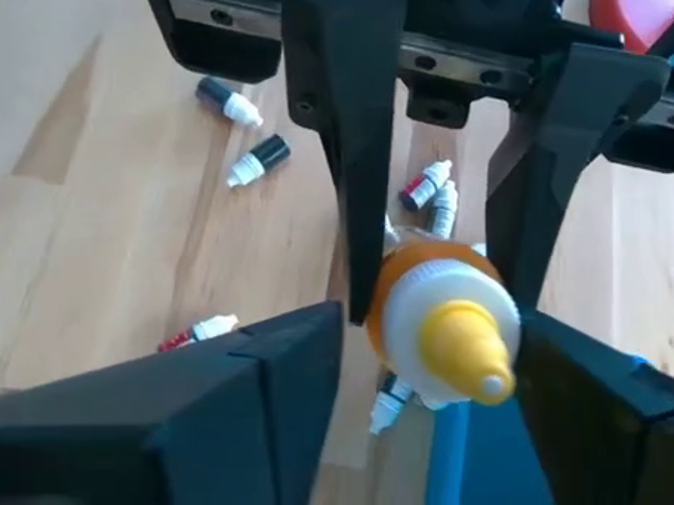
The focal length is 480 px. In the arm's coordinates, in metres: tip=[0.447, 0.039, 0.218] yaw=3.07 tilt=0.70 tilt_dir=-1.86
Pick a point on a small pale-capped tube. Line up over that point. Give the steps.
Small pale-capped tube: pixel (430, 179)
Going straight down, the gripper lands at: (432, 319)
Error right in the image ≈ 0.058 m
Error up in the image ≈ 0.133 m
Image right, in the arm's axes = (cos(yaw), sin(yaw)) = (cos(3.07), sin(3.07)) = (-0.997, 0.072)
Image up, in the arm's axes = (-sin(yaw), cos(yaw)) = (-0.072, -0.997)
Move = error right × image right + error up × image up = 0.058 × (-0.997, 0.072) + 0.133 × (-0.072, -0.997) = (-0.067, -0.128) m
New position = tip + move = (0.447, 0.039) + (-0.067, -0.128) = (0.380, -0.089) m
Length of the move = √((-0.067)² + (-0.128)²) = 0.144 m
Already lined up (within 0.02 m)? 0.144 ≥ 0.02, so no
